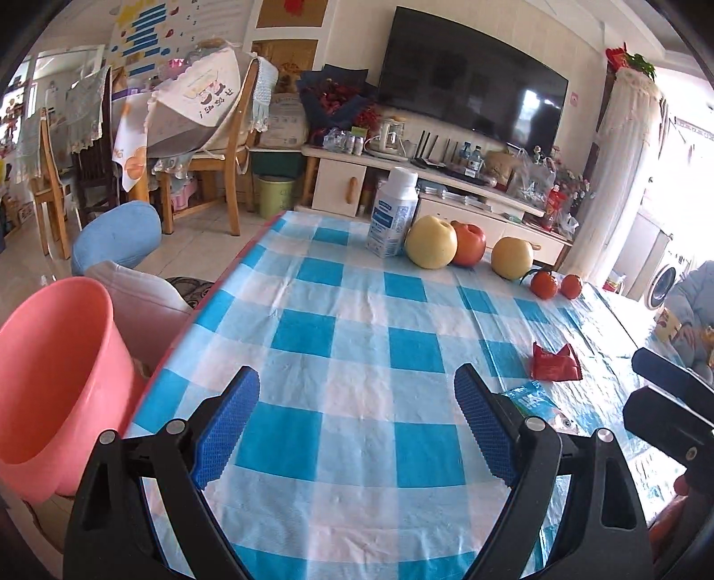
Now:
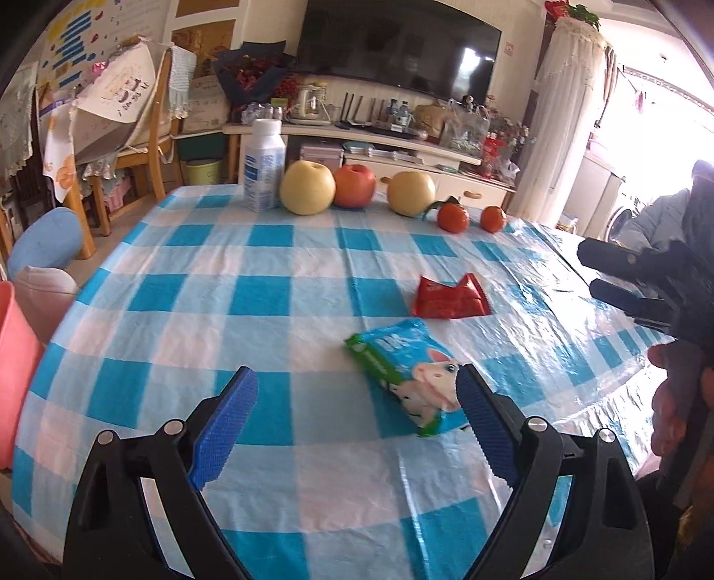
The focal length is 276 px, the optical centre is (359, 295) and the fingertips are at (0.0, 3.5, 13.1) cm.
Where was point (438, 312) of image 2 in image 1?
[547, 375]
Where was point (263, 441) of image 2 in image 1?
[443, 483]
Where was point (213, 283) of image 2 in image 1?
[367, 332]
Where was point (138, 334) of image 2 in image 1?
[294, 378]
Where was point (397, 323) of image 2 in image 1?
[523, 384]
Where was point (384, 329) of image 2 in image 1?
[517, 389]
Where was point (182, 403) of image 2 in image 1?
[367, 455]
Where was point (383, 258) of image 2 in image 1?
[500, 321]
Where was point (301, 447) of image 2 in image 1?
[472, 485]
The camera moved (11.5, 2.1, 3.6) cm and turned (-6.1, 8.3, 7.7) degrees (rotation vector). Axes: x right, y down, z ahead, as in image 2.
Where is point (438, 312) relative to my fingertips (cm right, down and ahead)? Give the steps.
Same point in image 1: (547, 375)
Lens distortion: too large to triangulate
Depth ~ 26.1 cm
Right of the camera ~ 7.8 cm
Down from the camera ~ 1.6 cm
From the fingertips = (right, down, depth) - fingertips = (7.8, 1.6, 26.1) - (0.0, 3.5, 13.1) = (7.8, -1.9, 13.0) cm
If I closed now, would that point be between the fingertips? no
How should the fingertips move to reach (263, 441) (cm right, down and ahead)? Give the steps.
Same point in image 1: (443, 483)
Lens distortion: too large to triangulate
Depth ~ 14.7 cm
Right of the camera ~ -5.9 cm
Down from the camera ~ 9.2 cm
From the fingertips = (right, down, depth) - fingertips = (-5.9, 9.2, 14.7) - (0.0, 3.5, 13.1) = (-5.9, 5.7, 1.6) cm
If I closed now, would that point be between the fingertips? no
